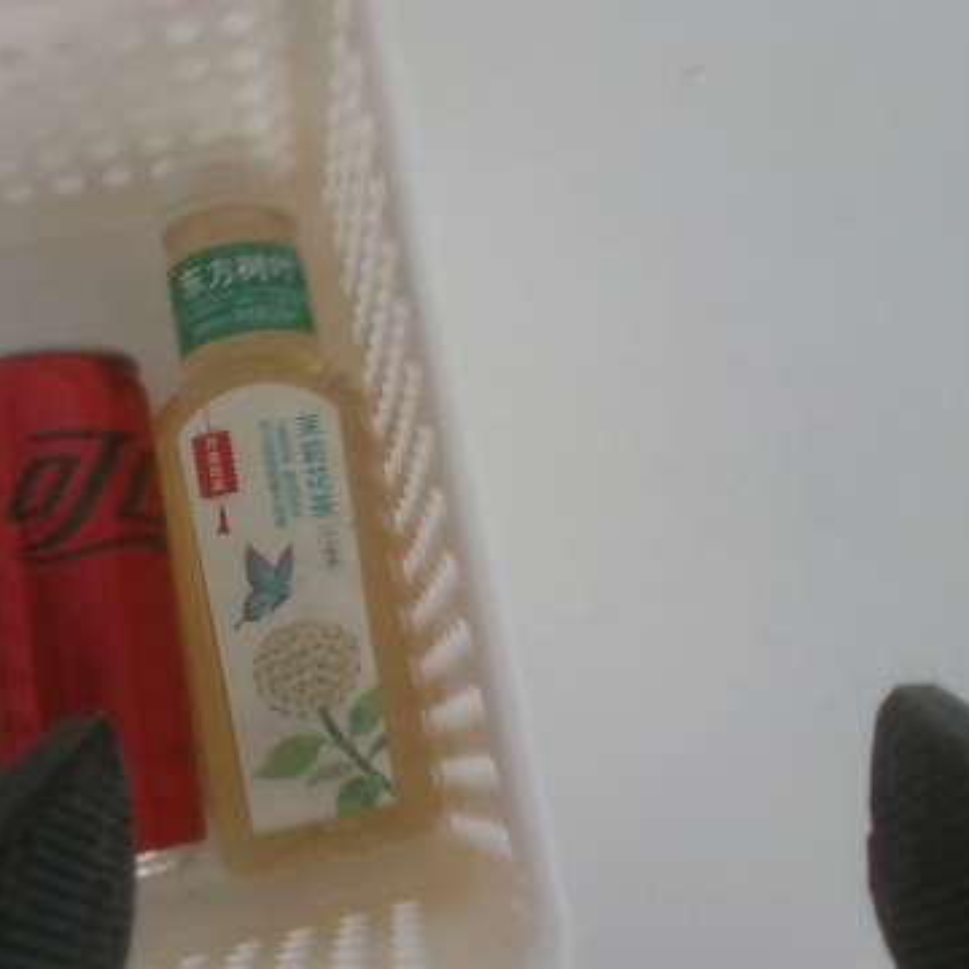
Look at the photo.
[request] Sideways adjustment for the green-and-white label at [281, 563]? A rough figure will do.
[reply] 5 cm to the left or so.
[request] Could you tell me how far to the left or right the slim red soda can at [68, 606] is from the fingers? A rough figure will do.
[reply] 10 cm to the left, approximately.
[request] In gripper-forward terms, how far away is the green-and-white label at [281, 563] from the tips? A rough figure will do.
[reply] 18 cm from the fingertips.
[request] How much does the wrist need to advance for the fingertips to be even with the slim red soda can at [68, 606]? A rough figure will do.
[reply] 18 cm ahead.
